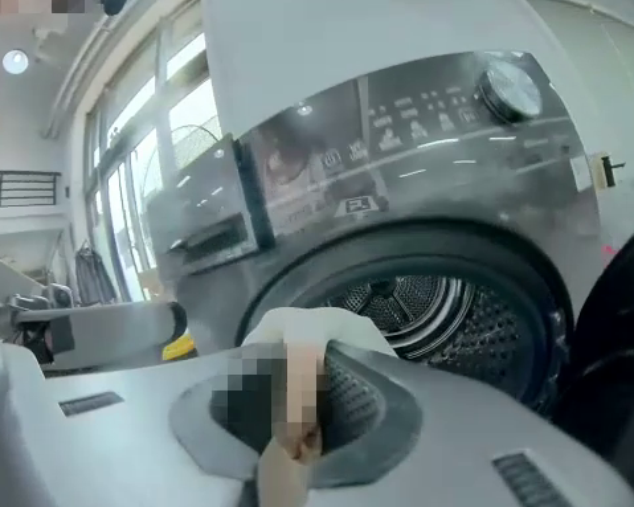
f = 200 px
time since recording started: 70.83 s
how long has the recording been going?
it's been going for 70.83 s.
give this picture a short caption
gripper at an open washing machine
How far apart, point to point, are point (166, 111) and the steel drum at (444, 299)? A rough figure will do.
approx. 112 inches
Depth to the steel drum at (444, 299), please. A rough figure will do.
approx. 25 inches
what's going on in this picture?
a gripper-mounted camera looks at a grey front-loading washer with its round door open, in a bright room with tall windows and some dark clothing hanging in the background.
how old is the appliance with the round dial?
can't tell from the photo
